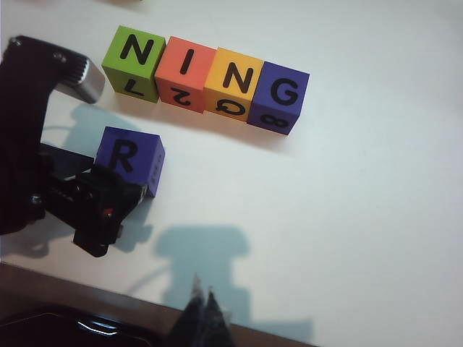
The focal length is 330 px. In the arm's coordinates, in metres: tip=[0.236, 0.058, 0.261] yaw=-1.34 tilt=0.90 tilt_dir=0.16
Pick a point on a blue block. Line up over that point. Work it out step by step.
Blue block: pixel (282, 86)
Spot straight below the gripper: (207, 294)
Gap right in the image ≈ 0.068 m
Gap up in the image ≈ 0.205 m
Image right, in the arm's axes = (cos(yaw), sin(yaw)) = (cos(-1.34), sin(-1.34)) = (0.229, -0.973)
Image up, in the arm's axes = (-sin(yaw), cos(yaw)) = (0.973, 0.229)
Move = gap right × image right + gap up × image up = 0.068 × (0.229, -0.973) + 0.205 × (0.973, 0.229) = (0.215, -0.019) m
Goal = tip + move = (0.236, 0.058) + (0.215, -0.019) = (0.451, 0.039) m
Length of the move = √(0.215² + (-0.019)²) = 0.216 m
Lined up before moving (within 0.02 m)? 0.216 ≥ 0.02, so no
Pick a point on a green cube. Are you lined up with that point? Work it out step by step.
Green cube: pixel (134, 53)
Spot straight below the gripper: (207, 294)
Gap right in the image ≈ -0.086 m
Gap up in the image ≈ 0.230 m
Image right, in the arm's axes = (cos(yaw), sin(yaw)) = (cos(-1.34), sin(-1.34)) = (0.229, -0.973)
Image up, in the arm's axes = (-sin(yaw), cos(yaw)) = (0.973, 0.229)
Move = gap right × image right + gap up × image up = -0.086 × (0.229, -0.973) + 0.230 × (0.973, 0.229) = (0.204, 0.136) m
Goal = tip + move = (0.236, 0.058) + (0.204, 0.136) = (0.440, 0.194) m
Length of the move = √(0.204² + 0.136²) = 0.245 m
Lined up (within 0.02 m)? 0.245 ≥ 0.02, so no
